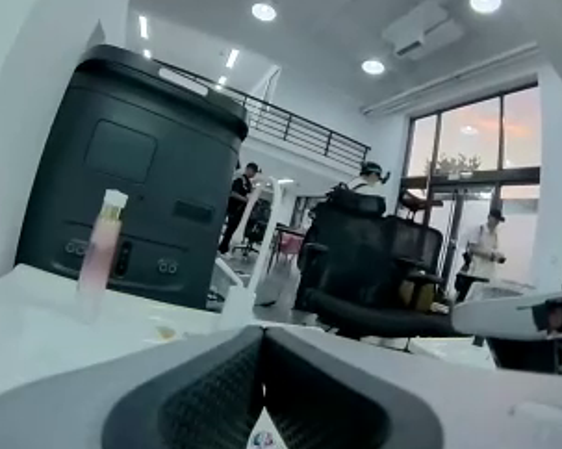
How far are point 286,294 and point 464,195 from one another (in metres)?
4.566

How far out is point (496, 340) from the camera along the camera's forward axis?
18.2cm

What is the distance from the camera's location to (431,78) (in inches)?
219.95

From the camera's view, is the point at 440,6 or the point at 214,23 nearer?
the point at 440,6

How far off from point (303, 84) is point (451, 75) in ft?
11.442

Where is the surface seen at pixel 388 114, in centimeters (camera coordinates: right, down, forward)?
(305.1, -302.9, 719.9)

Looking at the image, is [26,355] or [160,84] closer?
[26,355]

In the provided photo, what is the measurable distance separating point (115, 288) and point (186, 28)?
20.305 ft

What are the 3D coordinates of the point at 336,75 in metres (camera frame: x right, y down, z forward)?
(1.458, -3.755, 6.418)

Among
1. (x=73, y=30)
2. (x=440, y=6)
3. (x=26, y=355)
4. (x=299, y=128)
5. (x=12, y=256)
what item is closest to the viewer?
(x=26, y=355)

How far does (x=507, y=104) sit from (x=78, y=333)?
6861 millimetres

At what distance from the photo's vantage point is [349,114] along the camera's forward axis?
23.403 ft

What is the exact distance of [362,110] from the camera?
7.281m

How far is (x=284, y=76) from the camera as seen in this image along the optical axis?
20.366 feet

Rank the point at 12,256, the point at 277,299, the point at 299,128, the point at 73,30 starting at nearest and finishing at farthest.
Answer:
the point at 73,30
the point at 12,256
the point at 277,299
the point at 299,128

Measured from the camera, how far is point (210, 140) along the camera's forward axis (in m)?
0.728

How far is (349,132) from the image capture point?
7.178m

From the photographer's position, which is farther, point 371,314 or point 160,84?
point 371,314

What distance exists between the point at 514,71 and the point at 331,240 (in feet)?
18.369

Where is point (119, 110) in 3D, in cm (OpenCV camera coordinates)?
(-38.7, -26.8, 57.1)

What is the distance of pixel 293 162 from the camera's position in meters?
6.600

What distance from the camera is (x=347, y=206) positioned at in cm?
177.4

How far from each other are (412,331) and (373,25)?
5838 mm
